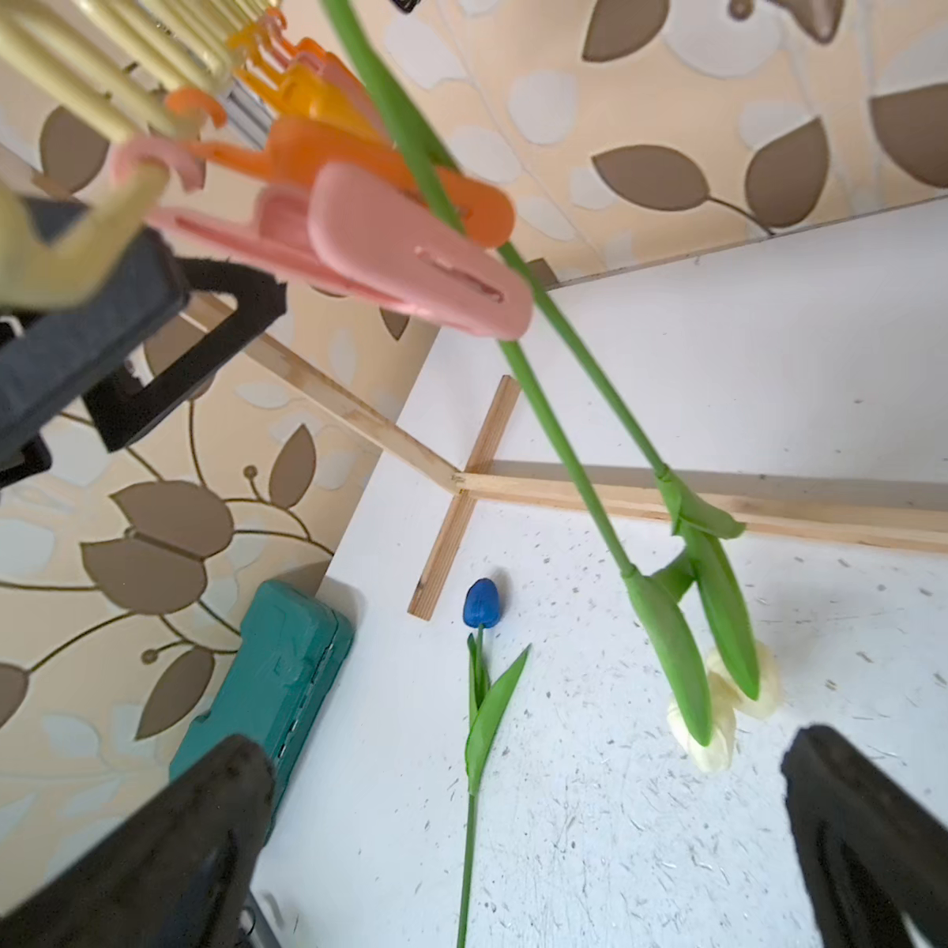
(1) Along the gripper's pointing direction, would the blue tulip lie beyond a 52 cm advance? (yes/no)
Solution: No.
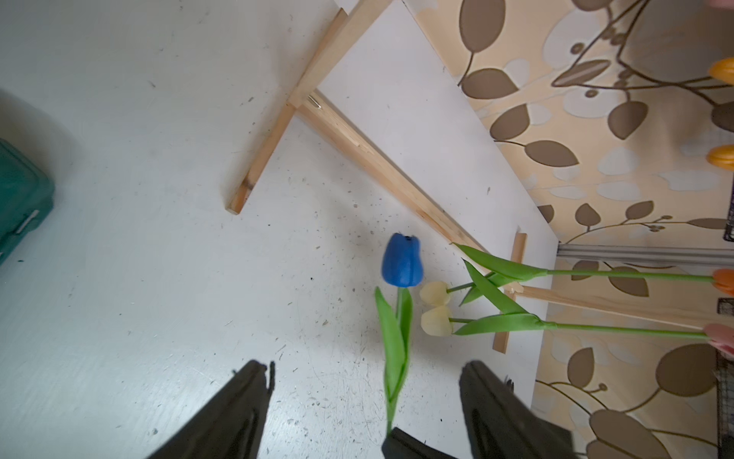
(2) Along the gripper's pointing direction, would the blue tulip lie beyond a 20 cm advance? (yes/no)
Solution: No.
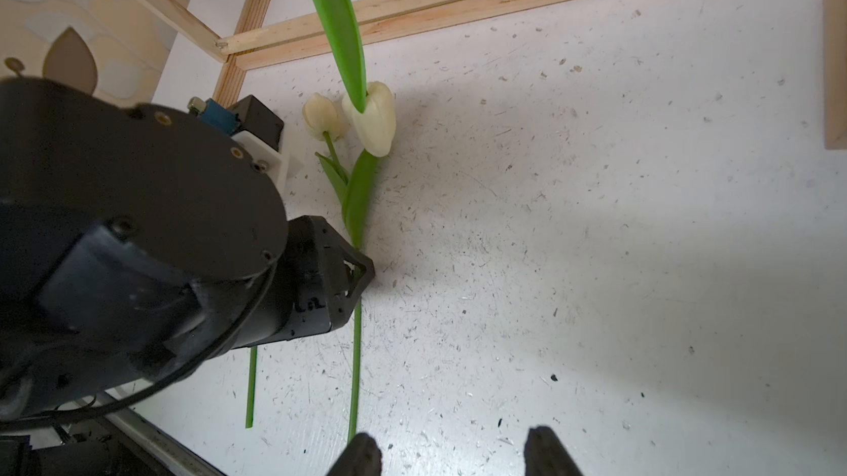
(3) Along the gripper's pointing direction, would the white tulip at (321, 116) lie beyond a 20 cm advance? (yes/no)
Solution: Yes.
